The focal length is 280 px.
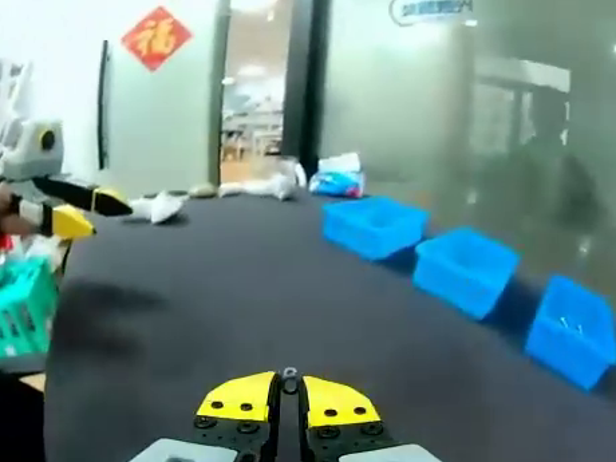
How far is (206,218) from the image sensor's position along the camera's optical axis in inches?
19.99

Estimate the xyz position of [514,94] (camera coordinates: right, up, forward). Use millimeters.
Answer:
(406, 269, 396)

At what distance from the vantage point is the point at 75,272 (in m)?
0.283

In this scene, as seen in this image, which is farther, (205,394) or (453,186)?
(453,186)

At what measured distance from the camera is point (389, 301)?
1.018ft

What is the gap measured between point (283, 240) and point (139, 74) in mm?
1539

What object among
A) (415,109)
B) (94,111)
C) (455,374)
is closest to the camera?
(455,374)

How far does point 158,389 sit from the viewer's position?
0.543 feet

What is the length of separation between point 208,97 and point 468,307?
67.36 inches

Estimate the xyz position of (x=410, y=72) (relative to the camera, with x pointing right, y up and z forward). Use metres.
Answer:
(0.253, 0.384, 0.582)

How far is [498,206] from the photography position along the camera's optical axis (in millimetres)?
482

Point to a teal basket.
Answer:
(4, 307)

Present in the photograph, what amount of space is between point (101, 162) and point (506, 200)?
1835mm

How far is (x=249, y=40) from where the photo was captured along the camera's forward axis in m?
1.448

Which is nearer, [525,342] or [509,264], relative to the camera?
[525,342]

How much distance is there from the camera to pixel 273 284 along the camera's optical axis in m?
0.325

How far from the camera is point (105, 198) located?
248 mm

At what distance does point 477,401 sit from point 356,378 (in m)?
0.109
